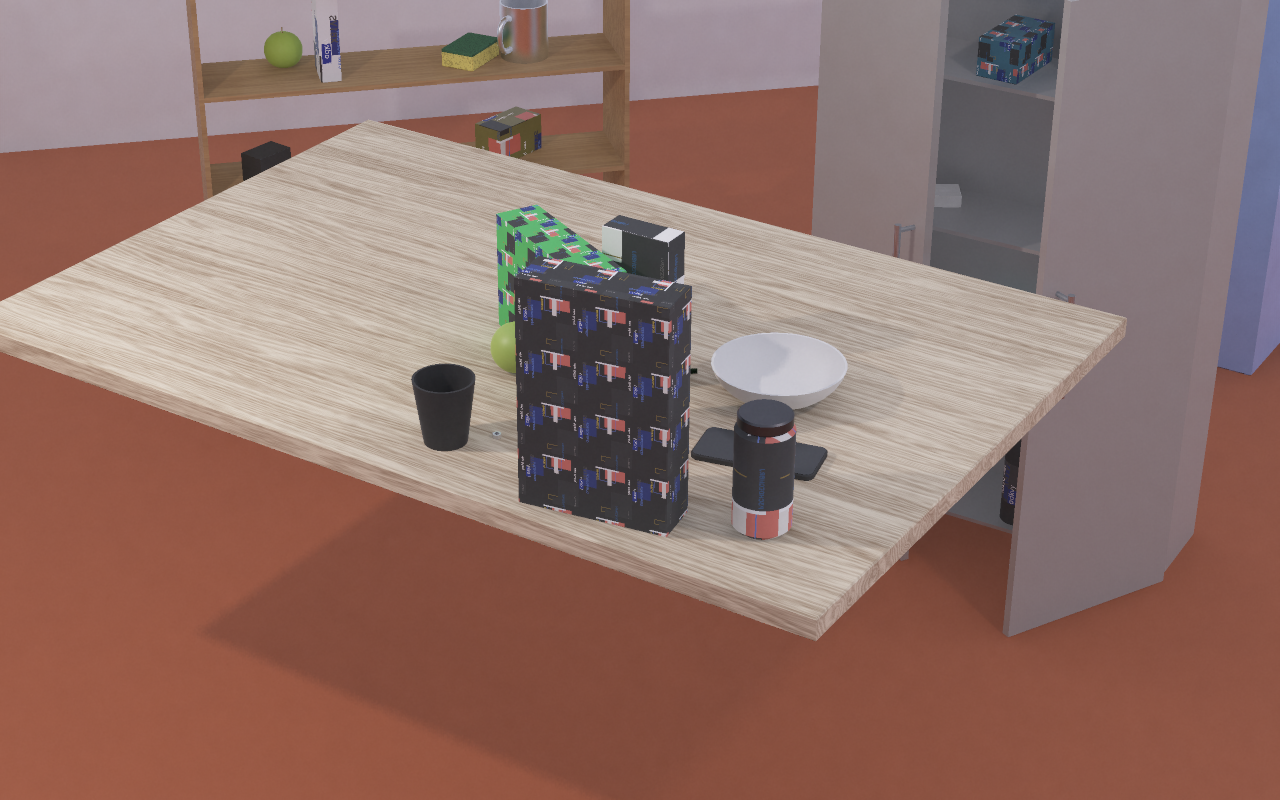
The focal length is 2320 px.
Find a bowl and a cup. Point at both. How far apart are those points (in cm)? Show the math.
Bowl: at (779, 368), depth ≈ 288.4 cm
Cup: at (444, 404), depth ≈ 267.5 cm
Gap in the image plane ≈ 40.2 cm
Depth gap = 288.4 - 267.5 = 20.9 cm
Total distance = sqrt(gap in the image plane^2 + depth gap^2) = sqrt(40.2^2 + 20.9^2) = 45.3 cm
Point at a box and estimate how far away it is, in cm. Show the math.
Position in the image: (603, 394)
Opposite edges: (598, 520), (603, 268)
Size in the image = sqrt((603 - 598)^2 + (520 - 268)^2) = 252 px
Actual size ≈ 29.0 cm
Distance = focal length * actual size / size in the image = 2320 * 29.0 / 252 = 267.0 cm
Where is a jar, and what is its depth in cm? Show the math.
Position in the image: (763, 469)
Opposite edges: (761, 539), (765, 399)
Size in the image = sqrt((765 - 761)^2 + (539 - 399)^2) = 140 px
Actual size ≈ 15.5 cm
Distance = focal length * actual size / size in the image = 2320 * 15.5 / 140 = 256.9 cm
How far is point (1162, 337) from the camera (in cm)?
353.4
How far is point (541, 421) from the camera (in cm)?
255.1
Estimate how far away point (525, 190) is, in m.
3.390
